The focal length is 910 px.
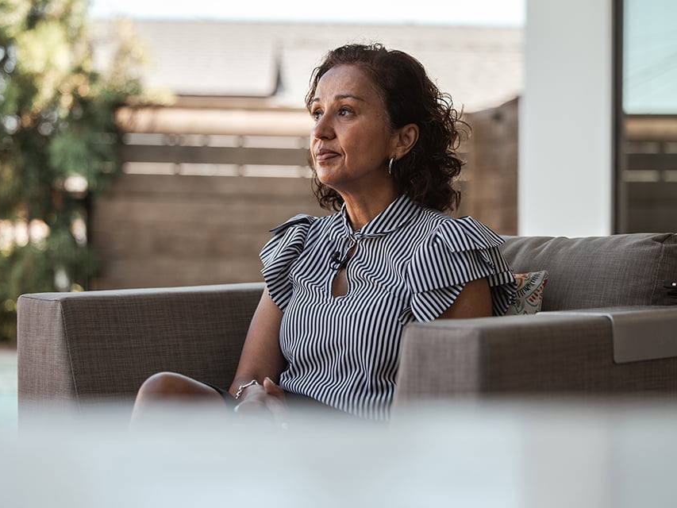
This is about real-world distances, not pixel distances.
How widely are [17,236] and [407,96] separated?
4494mm

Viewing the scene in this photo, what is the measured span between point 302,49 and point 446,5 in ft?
5.34

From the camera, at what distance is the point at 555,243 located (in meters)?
1.98

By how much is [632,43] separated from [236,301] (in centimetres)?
277

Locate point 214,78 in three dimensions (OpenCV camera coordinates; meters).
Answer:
(-1.18, -1.67, 8.67)

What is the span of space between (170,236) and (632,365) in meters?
4.81

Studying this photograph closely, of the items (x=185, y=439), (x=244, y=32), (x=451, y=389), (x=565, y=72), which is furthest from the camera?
(x=244, y=32)

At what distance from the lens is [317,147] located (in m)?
1.88

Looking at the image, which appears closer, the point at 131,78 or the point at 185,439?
the point at 185,439

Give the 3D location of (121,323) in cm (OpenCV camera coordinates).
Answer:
(-46, 15, 192)

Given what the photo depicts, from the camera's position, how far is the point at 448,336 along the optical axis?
1287 millimetres

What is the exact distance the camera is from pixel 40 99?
221 inches

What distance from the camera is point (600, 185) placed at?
14.0 ft

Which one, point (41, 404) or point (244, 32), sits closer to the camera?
point (41, 404)

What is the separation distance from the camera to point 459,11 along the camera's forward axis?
29.1 feet

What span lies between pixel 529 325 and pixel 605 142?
3125mm

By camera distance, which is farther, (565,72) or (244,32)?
(244,32)

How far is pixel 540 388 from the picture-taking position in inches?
52.6

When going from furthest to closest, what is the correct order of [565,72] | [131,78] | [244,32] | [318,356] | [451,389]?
[244,32] > [131,78] > [565,72] > [318,356] > [451,389]

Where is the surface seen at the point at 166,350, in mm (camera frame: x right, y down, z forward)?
(-373, 209, 1971)

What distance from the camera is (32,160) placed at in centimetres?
568

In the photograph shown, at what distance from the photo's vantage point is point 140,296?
197cm

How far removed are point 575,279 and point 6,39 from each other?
4.76m
